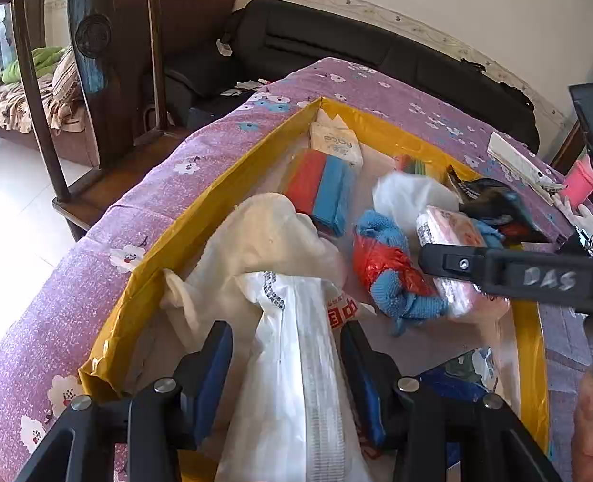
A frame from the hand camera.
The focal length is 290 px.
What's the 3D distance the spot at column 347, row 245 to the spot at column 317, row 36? I'd say 1507 millimetres.
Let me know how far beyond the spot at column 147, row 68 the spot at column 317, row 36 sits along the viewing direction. My estimate is 250 millimetres.
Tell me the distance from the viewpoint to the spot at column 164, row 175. I'd estimate 204 millimetres.
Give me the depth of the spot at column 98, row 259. Maybe 142 millimetres.
